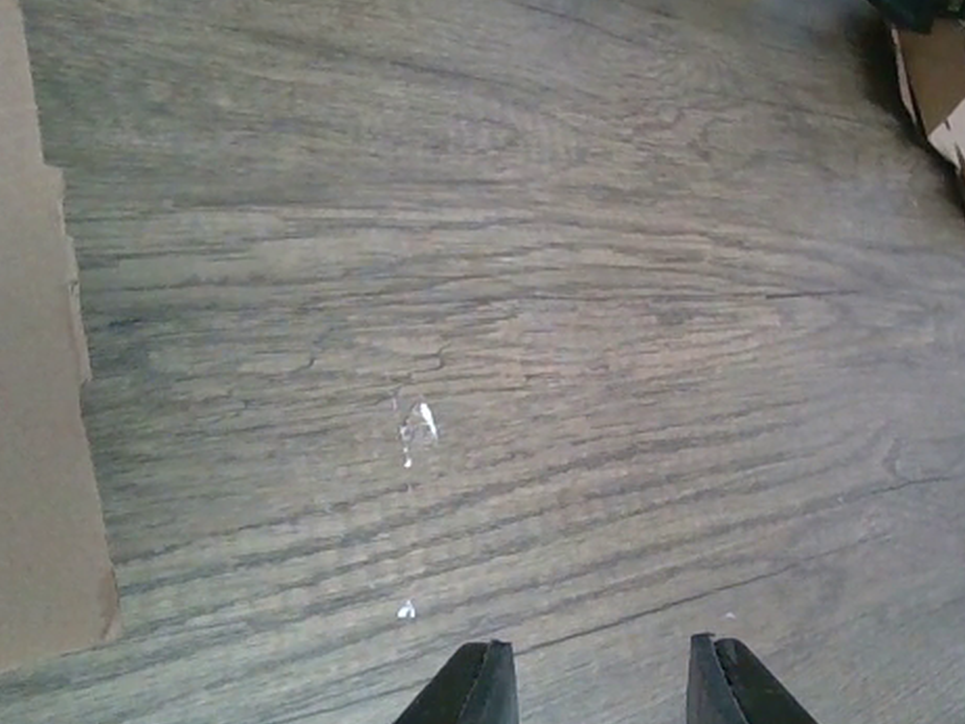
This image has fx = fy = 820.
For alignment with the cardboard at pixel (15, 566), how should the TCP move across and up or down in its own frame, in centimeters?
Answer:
Left by 13.1 centimeters, down by 4.1 centimeters.
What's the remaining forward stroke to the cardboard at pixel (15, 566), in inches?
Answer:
3.0 inches.
